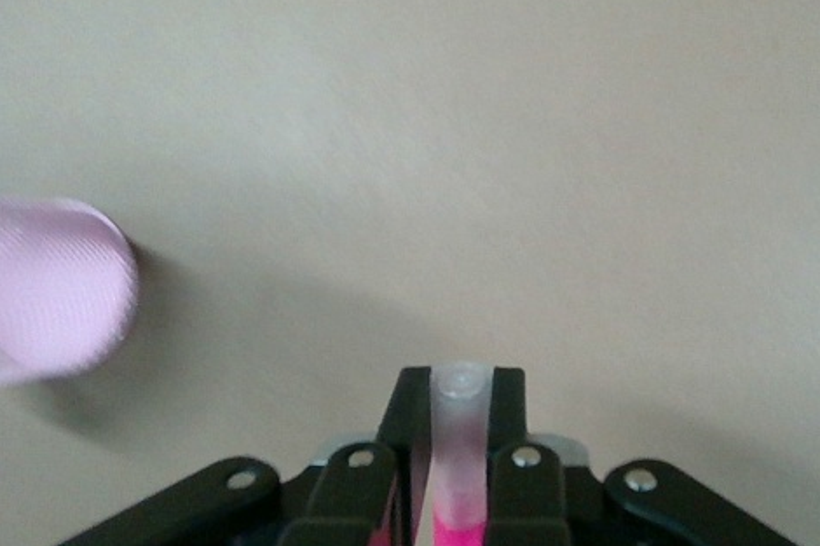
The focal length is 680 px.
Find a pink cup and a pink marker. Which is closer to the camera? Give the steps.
Pink cup: at (39, 274), depth ≈ 26.5 cm
Pink marker: at (457, 388), depth ≈ 14.6 cm
Comparison: 14.6 < 26.5
Closer: pink marker
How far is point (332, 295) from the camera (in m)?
0.304
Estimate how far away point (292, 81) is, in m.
0.319
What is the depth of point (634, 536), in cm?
10.5
